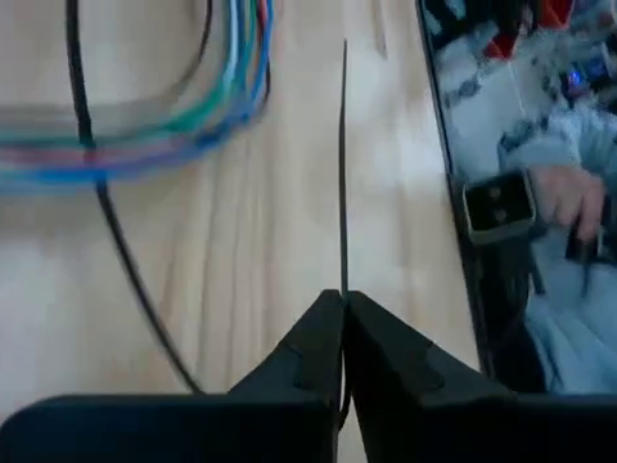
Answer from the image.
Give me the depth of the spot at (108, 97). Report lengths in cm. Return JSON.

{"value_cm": 14.4}

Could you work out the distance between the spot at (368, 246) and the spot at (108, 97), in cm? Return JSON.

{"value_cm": 13.9}

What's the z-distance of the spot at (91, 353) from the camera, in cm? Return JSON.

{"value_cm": 11.4}

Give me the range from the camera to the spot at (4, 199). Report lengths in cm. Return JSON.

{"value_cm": 11.2}

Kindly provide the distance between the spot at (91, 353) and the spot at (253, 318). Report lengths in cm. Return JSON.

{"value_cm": 5.8}

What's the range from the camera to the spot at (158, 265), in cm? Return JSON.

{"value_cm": 13.7}

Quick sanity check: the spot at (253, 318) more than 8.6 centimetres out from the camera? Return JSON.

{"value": true}

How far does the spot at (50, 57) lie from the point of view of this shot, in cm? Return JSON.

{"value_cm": 13.3}

